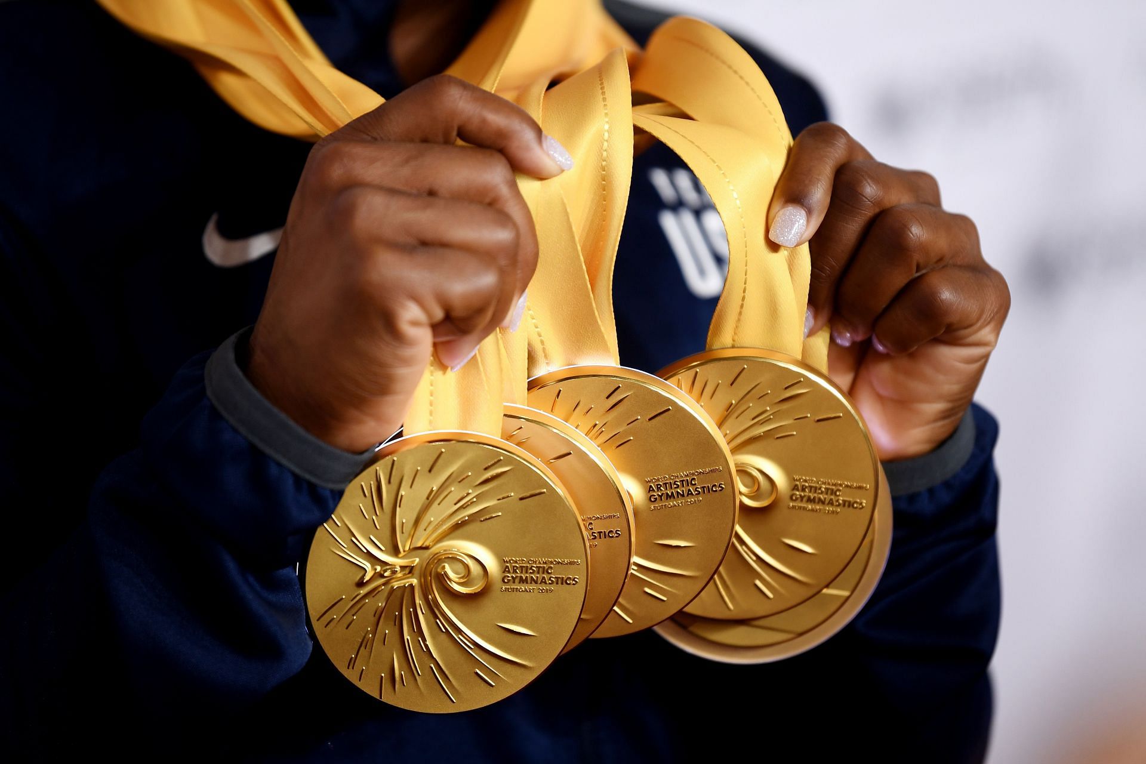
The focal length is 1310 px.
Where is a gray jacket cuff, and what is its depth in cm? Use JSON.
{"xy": [274, 423], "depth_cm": 36.4}
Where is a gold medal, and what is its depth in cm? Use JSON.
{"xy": [447, 574], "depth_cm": 37.0}
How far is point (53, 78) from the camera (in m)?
0.517
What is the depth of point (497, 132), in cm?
35.7
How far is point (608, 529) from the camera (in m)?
0.382
